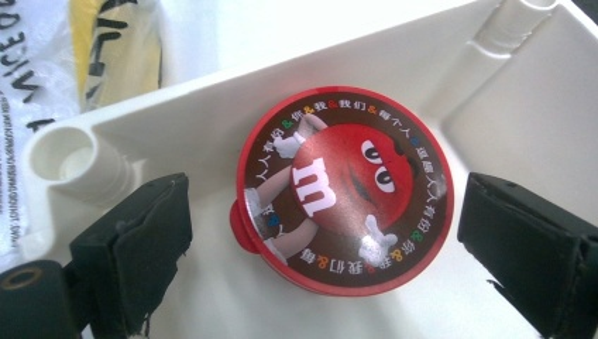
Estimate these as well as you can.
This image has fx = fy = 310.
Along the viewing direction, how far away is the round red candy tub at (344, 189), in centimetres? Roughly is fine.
Close to 9 cm.

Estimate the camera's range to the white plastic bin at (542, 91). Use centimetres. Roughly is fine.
It's roughly 13 cm from the lens.

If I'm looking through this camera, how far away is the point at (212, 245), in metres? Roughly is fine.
About 0.15 m from the camera.

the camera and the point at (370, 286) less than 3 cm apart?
No.

